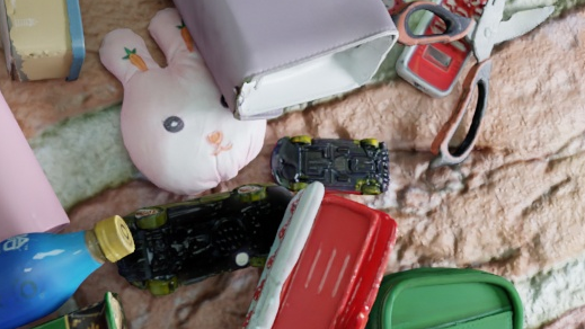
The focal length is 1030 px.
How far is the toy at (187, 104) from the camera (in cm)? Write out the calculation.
Opposite edges: (111, 31), (230, 179)
True size: about 15.7 cm
Size in pixels = sqrt((230 - 111)^2 + (179 - 31)^2) = 190 px
Depth = focal length * true size / size in pixels = 1030 * 15.7 / 190 = 85.1 cm
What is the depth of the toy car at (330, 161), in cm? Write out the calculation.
Opposite edges: (270, 163), (389, 167)
True size: about 10.1 cm
Size in pixels = sqrt((389 - 270)^2 + (167 - 163)^2) = 119 px
Depth = focal length * true size / size in pixels = 1030 * 10.1 / 119 = 87.4 cm
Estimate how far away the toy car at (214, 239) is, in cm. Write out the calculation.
Opposite edges: (116, 262), (279, 225)
True size: about 13.6 cm
Size in pixels = sqrt((279 - 116)^2 + (262 - 225)^2) = 167 px
Depth = focal length * true size / size in pixels = 1030 * 13.6 / 167 = 83.9 cm
